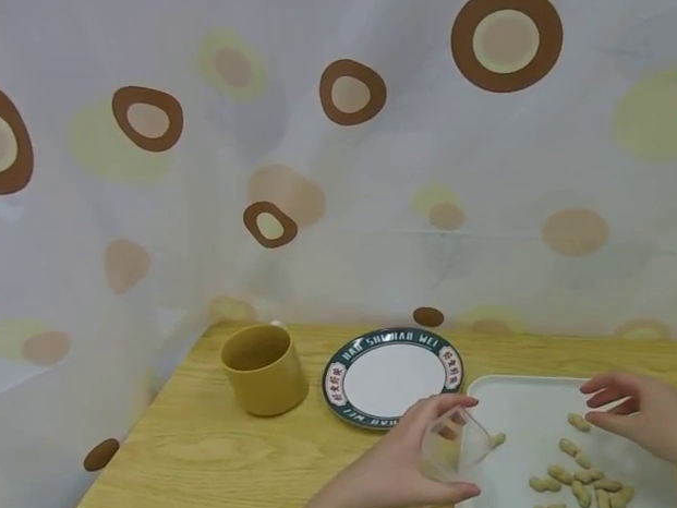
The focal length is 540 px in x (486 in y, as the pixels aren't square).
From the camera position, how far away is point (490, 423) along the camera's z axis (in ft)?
1.936

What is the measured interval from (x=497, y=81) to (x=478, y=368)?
39.2cm

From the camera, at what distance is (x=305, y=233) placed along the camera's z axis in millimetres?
699

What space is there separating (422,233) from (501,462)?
29.8 cm

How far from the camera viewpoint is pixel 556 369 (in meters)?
0.653

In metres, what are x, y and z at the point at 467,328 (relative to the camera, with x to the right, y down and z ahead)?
(0.180, 0.116, 0.738)

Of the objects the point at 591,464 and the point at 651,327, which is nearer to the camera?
the point at 591,464

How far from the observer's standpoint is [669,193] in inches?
20.66

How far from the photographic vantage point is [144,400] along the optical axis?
728 millimetres

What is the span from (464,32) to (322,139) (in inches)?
7.54

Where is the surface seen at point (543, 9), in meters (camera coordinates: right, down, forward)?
(0.178, -0.237, 0.454)

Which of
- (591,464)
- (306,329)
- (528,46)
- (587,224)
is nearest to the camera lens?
(528,46)

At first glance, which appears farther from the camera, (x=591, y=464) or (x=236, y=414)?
(x=236, y=414)

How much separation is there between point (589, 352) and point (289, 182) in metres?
0.454

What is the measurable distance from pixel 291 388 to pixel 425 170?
1.064ft

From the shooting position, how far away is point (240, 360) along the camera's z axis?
63.7 cm

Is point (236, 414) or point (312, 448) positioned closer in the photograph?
point (312, 448)

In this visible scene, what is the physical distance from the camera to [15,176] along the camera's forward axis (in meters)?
0.509

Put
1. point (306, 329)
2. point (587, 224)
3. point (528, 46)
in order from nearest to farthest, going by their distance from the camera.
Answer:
point (528, 46) → point (587, 224) → point (306, 329)

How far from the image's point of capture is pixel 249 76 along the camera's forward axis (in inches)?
22.09

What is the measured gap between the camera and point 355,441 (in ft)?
2.022

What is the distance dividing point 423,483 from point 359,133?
383 mm

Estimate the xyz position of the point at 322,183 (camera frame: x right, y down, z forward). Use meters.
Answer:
(-0.016, -0.090, 0.636)
